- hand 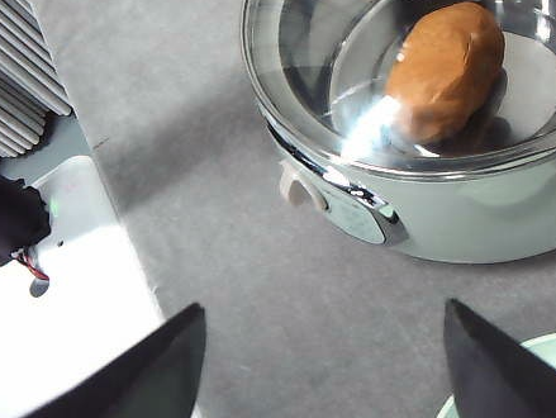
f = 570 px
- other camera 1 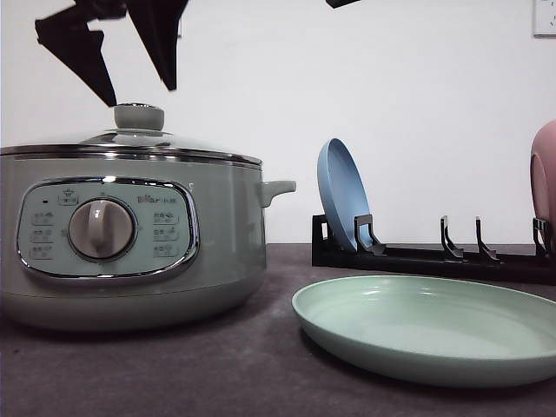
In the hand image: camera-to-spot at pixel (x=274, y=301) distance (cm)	41
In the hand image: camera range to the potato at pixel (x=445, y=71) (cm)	31
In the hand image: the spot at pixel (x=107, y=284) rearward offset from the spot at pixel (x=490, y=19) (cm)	15
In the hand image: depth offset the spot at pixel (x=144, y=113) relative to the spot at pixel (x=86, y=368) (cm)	9
